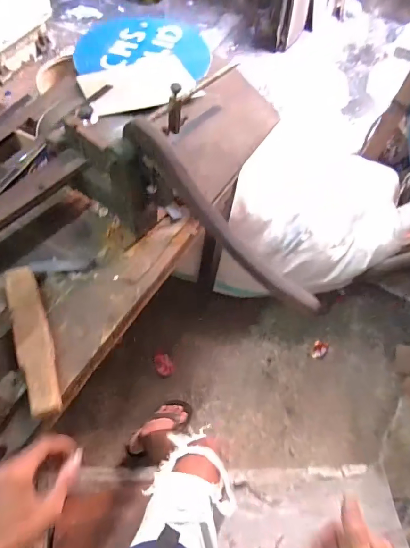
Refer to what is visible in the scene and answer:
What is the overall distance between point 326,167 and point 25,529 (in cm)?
159.4

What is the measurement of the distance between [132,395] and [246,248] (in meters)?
0.677

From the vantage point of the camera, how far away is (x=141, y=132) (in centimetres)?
58.7

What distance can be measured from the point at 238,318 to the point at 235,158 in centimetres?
77.5

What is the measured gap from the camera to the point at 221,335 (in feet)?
4.939

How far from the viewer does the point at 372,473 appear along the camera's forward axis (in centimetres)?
116.1

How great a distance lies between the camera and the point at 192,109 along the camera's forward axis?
103.1 cm

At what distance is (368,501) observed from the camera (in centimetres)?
110.8

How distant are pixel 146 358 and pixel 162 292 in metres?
0.265

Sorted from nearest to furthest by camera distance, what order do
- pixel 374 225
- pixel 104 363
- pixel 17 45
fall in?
pixel 104 363, pixel 374 225, pixel 17 45

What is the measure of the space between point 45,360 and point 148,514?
29.8 cm

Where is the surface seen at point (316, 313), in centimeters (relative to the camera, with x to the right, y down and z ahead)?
(48.5, 17.3, 161.5)

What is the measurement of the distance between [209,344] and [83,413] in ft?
1.807

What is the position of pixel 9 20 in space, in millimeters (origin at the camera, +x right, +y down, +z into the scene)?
(-1113, -1433, 2069)

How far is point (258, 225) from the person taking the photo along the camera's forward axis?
123.0cm

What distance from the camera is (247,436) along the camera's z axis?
1.335m

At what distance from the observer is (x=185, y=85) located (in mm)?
1016

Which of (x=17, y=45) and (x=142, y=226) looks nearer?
(x=142, y=226)

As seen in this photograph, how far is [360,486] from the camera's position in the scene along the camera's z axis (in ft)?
3.661

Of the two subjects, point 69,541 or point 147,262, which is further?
point 69,541

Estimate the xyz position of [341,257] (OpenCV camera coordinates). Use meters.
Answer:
(0.486, -0.057, 1.338)

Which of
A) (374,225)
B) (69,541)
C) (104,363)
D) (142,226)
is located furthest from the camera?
(374,225)

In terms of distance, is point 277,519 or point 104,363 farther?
point 104,363
